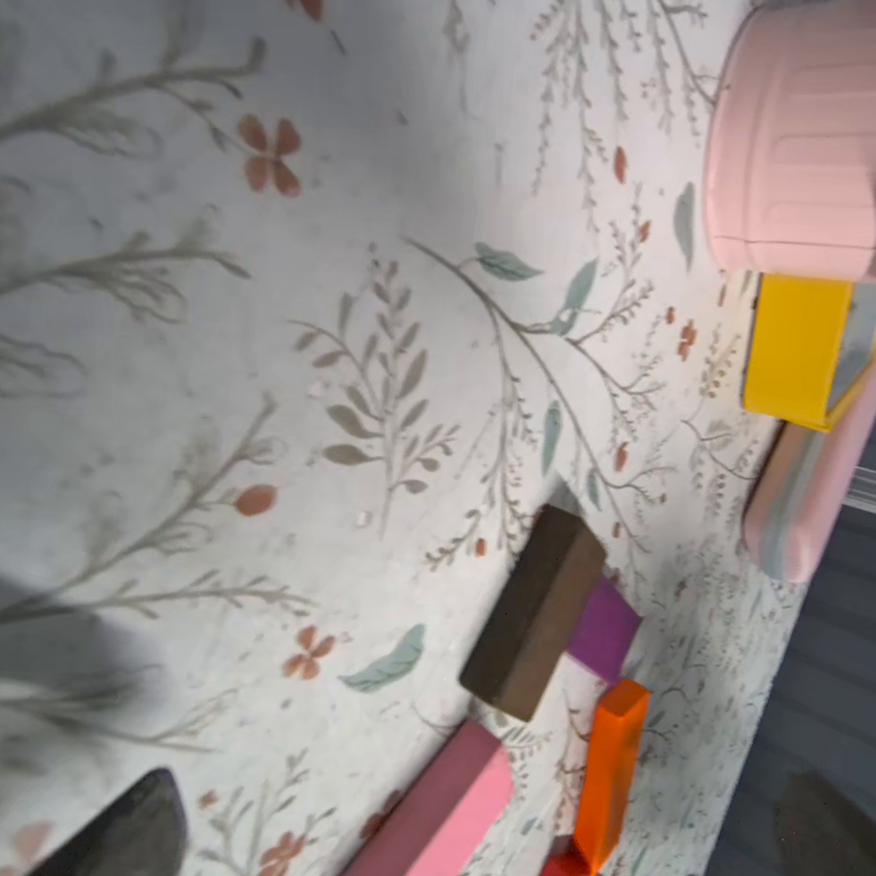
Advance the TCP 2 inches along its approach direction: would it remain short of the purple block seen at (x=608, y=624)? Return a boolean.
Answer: True
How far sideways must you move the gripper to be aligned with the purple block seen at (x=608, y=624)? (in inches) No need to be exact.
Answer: Compared with the fingertips, the purple block seen at (x=608, y=624) sits off to the side by 2 inches right.
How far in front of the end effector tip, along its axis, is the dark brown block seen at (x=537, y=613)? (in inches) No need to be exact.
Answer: Measured along the approach axis, the fingertips are short of the dark brown block seen at (x=537, y=613) by 3 inches.
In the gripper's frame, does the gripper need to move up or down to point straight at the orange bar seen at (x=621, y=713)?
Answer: In the gripper's frame, pointing straight at the orange bar seen at (x=621, y=713) requires the gripper to move down.
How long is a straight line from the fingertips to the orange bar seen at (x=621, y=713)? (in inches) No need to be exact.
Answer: Distance from the claw tips to the orange bar seen at (x=621, y=713) is estimated at 8 inches.
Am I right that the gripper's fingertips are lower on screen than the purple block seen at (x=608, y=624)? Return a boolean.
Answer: True.
